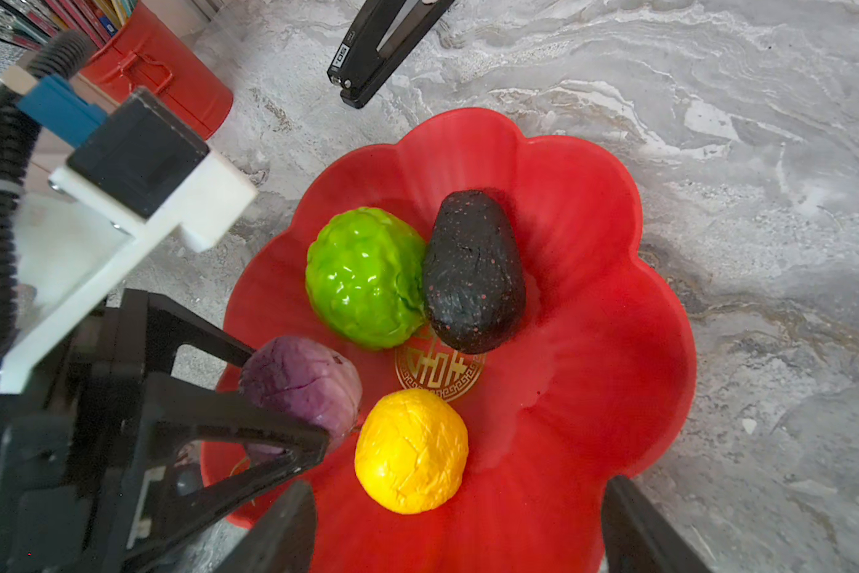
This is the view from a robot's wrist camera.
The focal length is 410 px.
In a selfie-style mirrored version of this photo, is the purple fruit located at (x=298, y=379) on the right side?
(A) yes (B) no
A
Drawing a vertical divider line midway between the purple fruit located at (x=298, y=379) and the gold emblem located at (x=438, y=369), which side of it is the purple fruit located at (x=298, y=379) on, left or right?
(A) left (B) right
A
